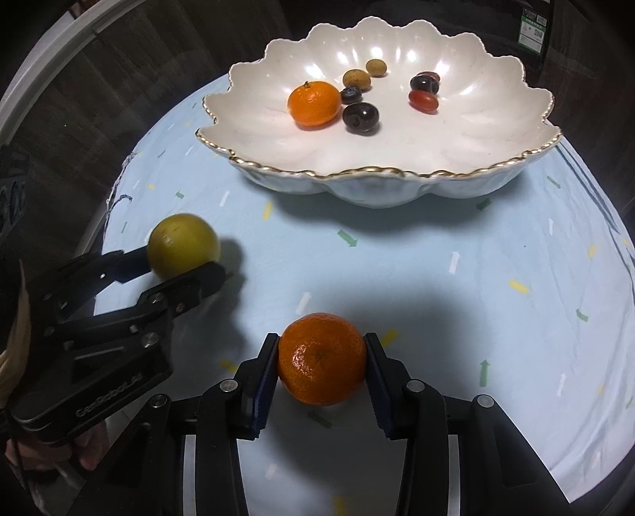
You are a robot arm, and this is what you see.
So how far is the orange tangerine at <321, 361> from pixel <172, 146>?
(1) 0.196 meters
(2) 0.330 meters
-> 2
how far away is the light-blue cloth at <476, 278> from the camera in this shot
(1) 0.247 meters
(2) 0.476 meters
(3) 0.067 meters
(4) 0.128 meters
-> 4
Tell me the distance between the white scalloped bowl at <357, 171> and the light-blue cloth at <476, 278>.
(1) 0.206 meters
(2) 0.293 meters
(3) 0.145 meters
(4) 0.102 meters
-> 4
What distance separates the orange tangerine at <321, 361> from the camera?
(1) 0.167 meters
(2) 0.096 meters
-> 2
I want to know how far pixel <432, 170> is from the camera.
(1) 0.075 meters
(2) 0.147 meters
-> 2
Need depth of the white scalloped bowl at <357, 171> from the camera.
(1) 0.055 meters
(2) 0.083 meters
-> 2
